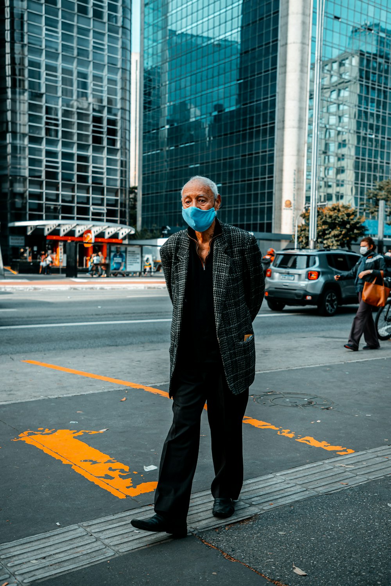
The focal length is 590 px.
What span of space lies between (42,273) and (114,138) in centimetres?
1951

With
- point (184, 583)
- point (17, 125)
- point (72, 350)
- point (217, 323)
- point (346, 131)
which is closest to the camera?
point (184, 583)

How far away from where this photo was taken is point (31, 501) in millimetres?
3352

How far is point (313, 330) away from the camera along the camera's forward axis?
1212cm

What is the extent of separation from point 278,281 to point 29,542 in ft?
42.3

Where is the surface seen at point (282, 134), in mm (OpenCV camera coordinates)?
(10381, -18919, 69938)

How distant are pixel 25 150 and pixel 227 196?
111ft

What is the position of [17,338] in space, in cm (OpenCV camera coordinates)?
(-312, 80, 1026)

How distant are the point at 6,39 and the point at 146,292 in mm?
33557

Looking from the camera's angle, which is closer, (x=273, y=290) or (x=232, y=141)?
(x=273, y=290)

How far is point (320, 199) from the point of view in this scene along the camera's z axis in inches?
2827

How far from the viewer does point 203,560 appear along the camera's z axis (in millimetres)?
2701

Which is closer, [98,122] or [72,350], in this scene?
[72,350]

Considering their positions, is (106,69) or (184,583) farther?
(106,69)

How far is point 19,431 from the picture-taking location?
15.2ft

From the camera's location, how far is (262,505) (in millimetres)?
3328

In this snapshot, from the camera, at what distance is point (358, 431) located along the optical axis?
4.84 meters

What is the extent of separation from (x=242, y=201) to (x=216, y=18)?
2620 cm

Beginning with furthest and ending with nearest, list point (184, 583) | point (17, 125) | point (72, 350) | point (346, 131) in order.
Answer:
point (346, 131) → point (17, 125) → point (72, 350) → point (184, 583)

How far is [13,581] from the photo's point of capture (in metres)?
2.51

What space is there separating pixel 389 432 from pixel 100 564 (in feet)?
9.77

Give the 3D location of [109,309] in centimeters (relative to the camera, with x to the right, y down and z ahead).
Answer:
(-234, 44, 1592)

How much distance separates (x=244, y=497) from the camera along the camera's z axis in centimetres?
345
